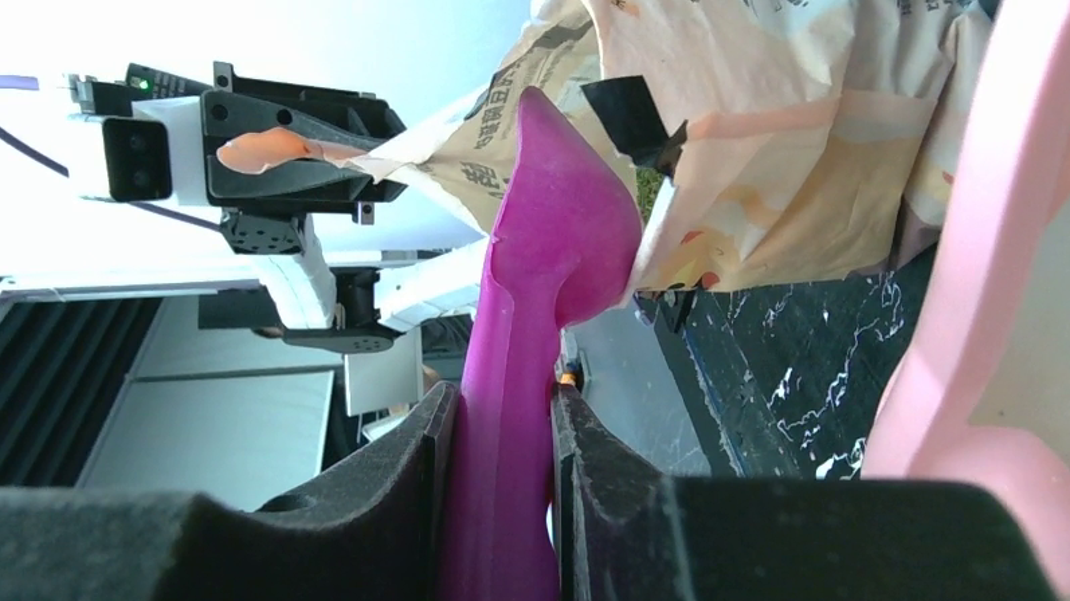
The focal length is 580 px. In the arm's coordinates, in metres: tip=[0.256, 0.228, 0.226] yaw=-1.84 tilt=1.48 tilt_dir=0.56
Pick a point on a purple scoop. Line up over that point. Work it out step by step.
Purple scoop: at (568, 226)
Going straight down, the gripper lands at: (1036, 372)
Offset right in the picture ≈ -0.024 m
Offset up in the picture ≈ 0.043 m
Picture right, in the arm's axes = (cos(yaw), sin(yaw)) = (cos(-1.84), sin(-1.84)) = (-0.266, -0.964)
Picture up, in the arm's axes = (-sin(yaw), cos(yaw)) = (0.964, -0.266)
Move = offset right * picture right + offset up * picture up = -0.024 * (-0.266, -0.964) + 0.043 * (0.964, -0.266) = (0.048, 0.012) m
New position = tip + move = (0.256, 0.228) + (0.048, 0.012) = (0.304, 0.240) m
Length of the move = sqrt(0.048^2 + 0.012^2) = 0.049 m
Lined up already (within 0.02 m)? 0.049 >= 0.02, so no
